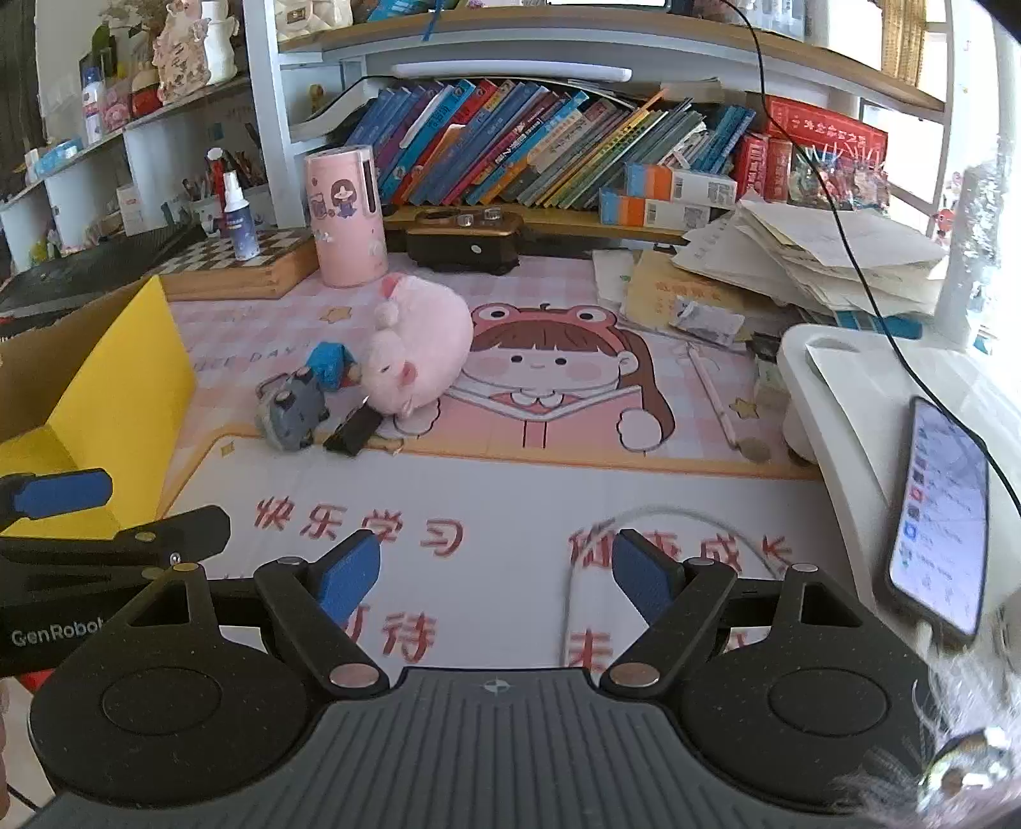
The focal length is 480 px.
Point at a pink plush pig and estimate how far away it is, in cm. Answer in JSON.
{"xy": [418, 354], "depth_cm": 30.8}
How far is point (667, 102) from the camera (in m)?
0.492
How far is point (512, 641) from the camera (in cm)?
21.0
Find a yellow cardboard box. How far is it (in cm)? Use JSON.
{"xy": [122, 396], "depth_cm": 24.8}
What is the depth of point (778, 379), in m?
0.335
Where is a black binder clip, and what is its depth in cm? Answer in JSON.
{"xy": [351, 434], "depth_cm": 30.8}
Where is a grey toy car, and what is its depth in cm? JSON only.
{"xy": [294, 412], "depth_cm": 30.1}
